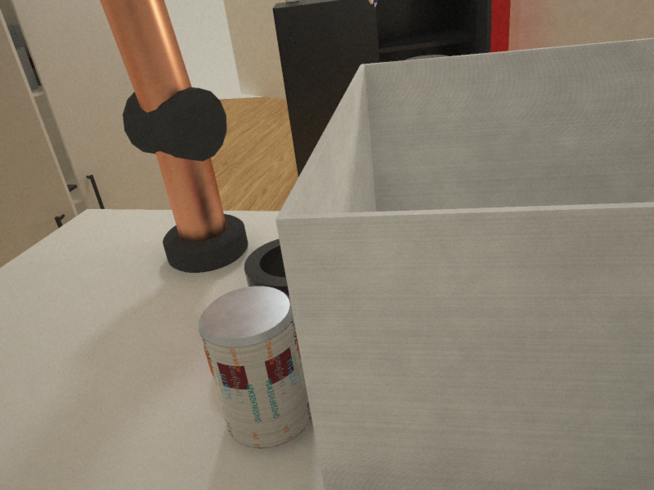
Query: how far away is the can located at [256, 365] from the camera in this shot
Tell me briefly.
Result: 37.9 cm, roughly.
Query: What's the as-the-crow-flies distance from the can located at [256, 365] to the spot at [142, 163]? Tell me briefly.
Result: I get 144.4 cm.
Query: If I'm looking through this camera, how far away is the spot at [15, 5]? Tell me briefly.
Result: Roughly 132.7 cm from the viewpoint.
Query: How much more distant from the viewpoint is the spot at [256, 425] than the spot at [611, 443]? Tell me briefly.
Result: Roughly 9.4 cm farther from the camera.
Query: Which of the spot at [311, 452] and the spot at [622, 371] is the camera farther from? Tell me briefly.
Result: The spot at [311, 452] is the more distant one.
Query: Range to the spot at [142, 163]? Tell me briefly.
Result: It's roughly 167.9 cm from the lens.
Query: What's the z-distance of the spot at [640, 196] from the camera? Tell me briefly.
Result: About 63.5 cm.
